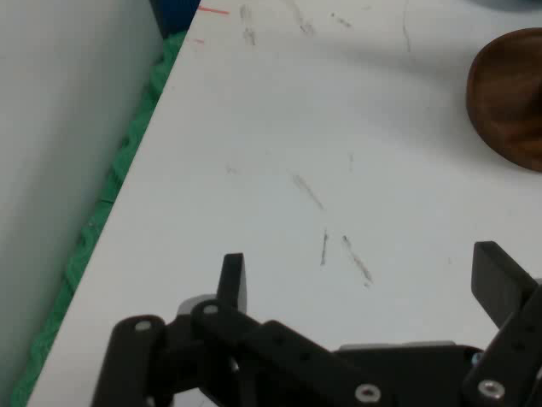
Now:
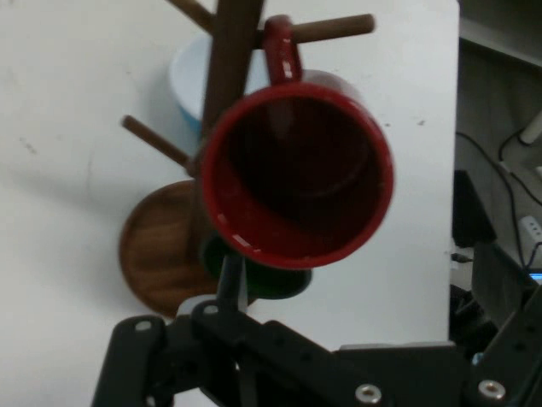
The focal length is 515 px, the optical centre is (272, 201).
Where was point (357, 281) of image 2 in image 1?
out of view
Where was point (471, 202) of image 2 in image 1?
out of view
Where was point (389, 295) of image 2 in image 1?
out of view
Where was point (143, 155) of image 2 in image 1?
[454, 14]
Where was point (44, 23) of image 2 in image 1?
out of view
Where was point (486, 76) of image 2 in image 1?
out of view
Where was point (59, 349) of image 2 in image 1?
[430, 203]
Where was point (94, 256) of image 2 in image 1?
[436, 116]
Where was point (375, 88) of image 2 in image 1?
out of view
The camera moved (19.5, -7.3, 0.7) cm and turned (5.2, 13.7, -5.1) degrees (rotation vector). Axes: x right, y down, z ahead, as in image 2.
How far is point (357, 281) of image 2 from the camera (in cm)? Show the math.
Same point in image 1: out of view, so can't triangulate
Estimated depth ≈ 51.5 cm
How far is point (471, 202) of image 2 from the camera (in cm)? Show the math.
Same point in image 1: out of view, so can't triangulate
Estimated depth ≈ 127.3 cm
